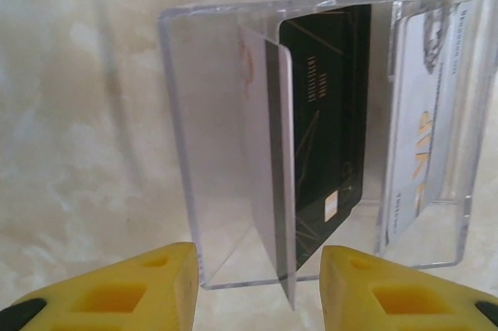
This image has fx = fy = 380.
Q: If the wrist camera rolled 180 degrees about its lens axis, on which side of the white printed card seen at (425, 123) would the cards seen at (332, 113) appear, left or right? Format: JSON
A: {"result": "right"}
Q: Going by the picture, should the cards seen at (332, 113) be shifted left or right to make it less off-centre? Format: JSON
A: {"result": "left"}
